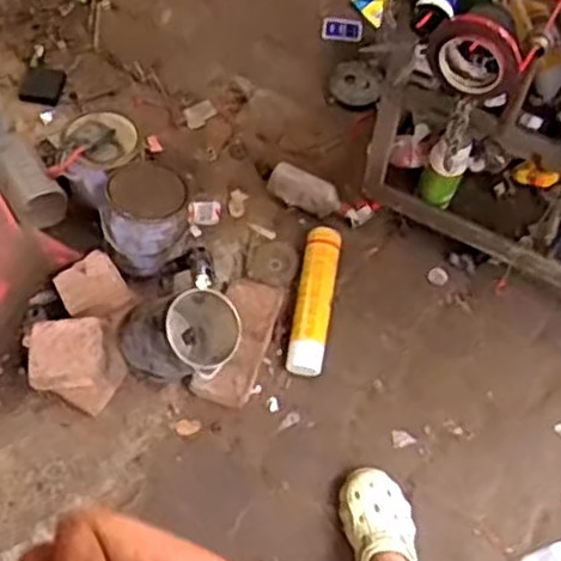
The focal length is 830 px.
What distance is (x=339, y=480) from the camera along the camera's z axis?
146.8 centimetres

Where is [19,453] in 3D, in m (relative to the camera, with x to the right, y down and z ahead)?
(-0.463, 0.308, 1.469)

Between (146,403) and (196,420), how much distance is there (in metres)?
0.096

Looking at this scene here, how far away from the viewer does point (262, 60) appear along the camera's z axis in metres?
1.802

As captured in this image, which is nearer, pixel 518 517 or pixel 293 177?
pixel 518 517

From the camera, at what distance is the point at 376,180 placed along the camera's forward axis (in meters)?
1.527

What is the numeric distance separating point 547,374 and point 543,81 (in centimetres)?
59.4

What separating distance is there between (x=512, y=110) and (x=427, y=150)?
395 mm

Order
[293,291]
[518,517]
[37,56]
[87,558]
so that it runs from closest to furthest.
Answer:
1. [87,558]
2. [518,517]
3. [293,291]
4. [37,56]

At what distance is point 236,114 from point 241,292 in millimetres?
435

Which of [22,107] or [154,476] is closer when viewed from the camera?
[154,476]

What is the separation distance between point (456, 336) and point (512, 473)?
0.265 m

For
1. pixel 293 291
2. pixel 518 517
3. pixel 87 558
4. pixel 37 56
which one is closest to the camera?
pixel 87 558

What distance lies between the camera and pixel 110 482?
4.793 ft

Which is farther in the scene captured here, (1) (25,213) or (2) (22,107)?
(2) (22,107)

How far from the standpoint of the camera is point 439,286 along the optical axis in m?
1.623

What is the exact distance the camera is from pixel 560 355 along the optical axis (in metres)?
1.599

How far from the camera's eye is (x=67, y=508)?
1.436m

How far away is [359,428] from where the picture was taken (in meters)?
1.512

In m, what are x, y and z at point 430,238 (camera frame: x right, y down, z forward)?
(0.290, -0.081, 1.630)

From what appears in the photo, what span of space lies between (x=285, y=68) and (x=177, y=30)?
275mm

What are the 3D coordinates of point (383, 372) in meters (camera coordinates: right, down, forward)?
(0.191, 0.171, 1.560)

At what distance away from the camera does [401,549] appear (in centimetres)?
134.4
